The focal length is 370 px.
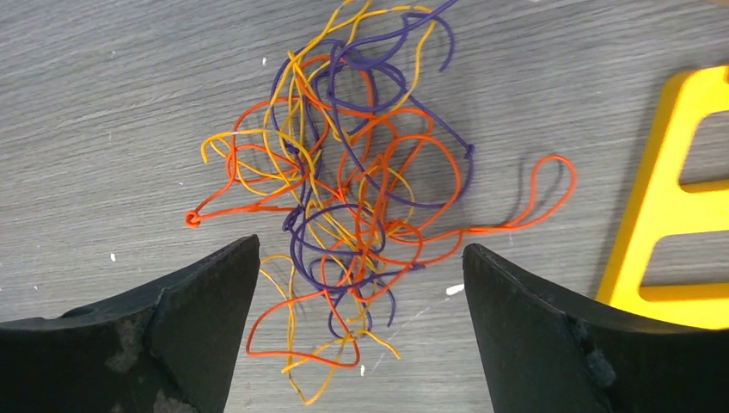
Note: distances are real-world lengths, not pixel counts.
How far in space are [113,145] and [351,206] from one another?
15.5 cm

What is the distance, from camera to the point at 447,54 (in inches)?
7.07

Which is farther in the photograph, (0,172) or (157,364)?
(0,172)

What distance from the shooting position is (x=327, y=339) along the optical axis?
0.239 metres

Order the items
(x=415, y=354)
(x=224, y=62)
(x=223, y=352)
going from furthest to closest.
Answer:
(x=415, y=354) → (x=224, y=62) → (x=223, y=352)

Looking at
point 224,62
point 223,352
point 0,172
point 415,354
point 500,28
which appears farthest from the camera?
point 0,172

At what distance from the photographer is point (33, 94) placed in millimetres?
231

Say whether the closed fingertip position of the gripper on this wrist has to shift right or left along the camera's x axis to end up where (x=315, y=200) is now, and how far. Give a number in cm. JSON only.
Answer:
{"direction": "left", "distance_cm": 2.6}

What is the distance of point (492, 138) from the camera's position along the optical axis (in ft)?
0.612

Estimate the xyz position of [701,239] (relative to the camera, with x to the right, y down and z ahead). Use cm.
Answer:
(16.4, 1.6, 18.0)

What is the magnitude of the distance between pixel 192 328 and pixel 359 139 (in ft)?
0.430

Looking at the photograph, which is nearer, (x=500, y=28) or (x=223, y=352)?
(x=223, y=352)

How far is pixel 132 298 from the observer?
86mm

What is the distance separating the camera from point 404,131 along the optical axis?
19.4cm

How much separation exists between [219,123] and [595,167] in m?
0.201

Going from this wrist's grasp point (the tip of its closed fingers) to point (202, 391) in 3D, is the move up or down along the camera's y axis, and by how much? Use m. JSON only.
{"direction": "down", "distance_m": 0.033}

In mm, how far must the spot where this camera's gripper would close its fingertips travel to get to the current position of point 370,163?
67

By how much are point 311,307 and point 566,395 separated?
179mm

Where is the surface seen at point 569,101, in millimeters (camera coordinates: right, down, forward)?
(96, -51, 175)

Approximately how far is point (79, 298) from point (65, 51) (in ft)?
0.564

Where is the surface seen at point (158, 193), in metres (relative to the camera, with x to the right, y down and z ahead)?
(-0.131, -0.009, 0.233)

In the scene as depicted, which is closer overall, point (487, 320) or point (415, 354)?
point (487, 320)

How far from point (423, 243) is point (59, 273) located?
10.38 inches

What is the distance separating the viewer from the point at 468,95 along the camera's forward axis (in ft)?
0.600

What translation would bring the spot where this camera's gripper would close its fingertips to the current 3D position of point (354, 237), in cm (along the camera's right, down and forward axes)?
(-0.4, 0.0, 6.5)

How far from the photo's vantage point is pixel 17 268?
0.902 feet

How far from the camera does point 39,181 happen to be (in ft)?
0.816
